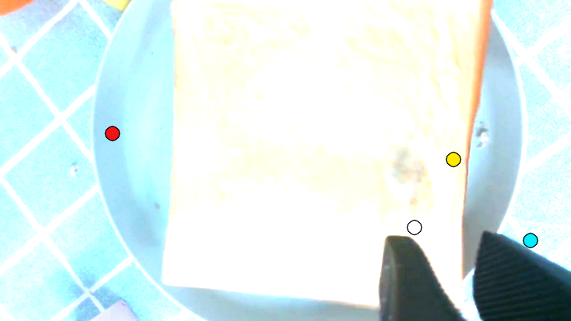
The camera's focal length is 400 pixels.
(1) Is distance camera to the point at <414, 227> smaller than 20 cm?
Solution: Yes
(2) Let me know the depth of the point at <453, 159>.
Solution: 14.8 cm
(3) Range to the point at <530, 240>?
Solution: 18.7 cm
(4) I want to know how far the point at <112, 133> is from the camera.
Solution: 19.2 cm
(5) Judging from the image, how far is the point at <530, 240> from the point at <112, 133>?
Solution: 20.2 cm
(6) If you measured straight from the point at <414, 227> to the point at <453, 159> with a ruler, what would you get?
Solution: 2.9 cm
